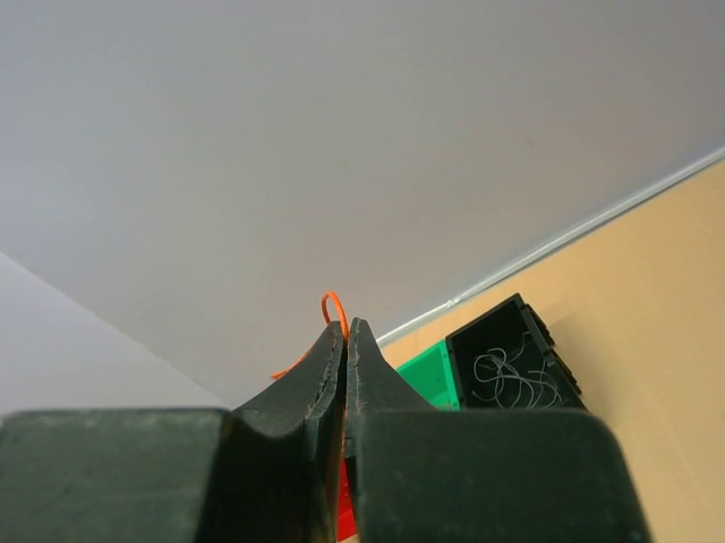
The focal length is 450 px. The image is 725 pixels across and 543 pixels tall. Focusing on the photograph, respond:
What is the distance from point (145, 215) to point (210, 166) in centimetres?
17.3

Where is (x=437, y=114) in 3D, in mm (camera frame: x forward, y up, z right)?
(645, 231, 106)

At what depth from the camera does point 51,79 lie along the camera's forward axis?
0.67 meters

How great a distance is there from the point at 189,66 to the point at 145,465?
0.73 metres

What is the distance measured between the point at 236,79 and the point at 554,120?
0.46 m

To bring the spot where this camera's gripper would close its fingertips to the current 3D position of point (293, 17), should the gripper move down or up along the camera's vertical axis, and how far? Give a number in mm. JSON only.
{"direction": "up", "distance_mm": 362}

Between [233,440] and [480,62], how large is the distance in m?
0.66

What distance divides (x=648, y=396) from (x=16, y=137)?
0.98m

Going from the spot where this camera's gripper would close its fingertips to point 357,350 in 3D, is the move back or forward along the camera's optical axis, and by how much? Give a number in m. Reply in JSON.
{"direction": "back", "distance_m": 0.036}

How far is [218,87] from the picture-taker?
655 mm

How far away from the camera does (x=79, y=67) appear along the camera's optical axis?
0.66 metres

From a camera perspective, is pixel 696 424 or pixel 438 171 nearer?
pixel 696 424

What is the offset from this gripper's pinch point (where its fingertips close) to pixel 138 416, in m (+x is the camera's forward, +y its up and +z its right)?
(-0.116, 0.008, -0.012)

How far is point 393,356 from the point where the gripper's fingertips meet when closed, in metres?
0.70

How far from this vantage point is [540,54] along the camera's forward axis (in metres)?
0.59

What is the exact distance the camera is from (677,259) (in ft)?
1.79

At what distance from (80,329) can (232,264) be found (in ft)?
1.24

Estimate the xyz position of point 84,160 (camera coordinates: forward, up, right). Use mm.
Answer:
(749, 194, -474)

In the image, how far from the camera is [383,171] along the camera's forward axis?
0.71m

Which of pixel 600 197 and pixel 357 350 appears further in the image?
pixel 600 197

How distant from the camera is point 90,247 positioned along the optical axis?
0.86m

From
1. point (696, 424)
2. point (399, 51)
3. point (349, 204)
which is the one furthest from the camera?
point (349, 204)

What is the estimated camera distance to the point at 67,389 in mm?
848

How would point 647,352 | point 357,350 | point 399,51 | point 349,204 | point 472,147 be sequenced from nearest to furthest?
point 357,350 → point 647,352 → point 399,51 → point 472,147 → point 349,204

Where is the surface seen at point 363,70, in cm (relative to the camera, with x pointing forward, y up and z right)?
(62.2, 28.5, -0.2)

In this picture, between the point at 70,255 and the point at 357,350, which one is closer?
the point at 357,350

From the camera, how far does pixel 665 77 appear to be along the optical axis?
58.6 centimetres
